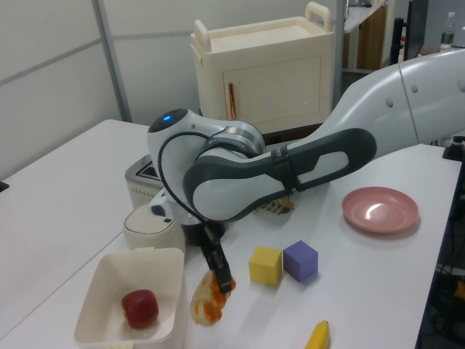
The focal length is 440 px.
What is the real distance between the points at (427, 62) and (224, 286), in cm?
50.1
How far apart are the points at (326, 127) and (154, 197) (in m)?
0.35
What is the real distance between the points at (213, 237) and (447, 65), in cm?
43.4
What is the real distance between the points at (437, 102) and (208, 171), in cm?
28.9
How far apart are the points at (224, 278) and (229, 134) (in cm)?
27.2
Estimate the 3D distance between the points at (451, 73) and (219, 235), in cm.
42.9
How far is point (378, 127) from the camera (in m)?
0.54
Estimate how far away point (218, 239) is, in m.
0.76
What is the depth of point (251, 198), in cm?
57.6
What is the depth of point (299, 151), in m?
0.55
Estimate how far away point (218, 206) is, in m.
0.58
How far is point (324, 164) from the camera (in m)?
0.55
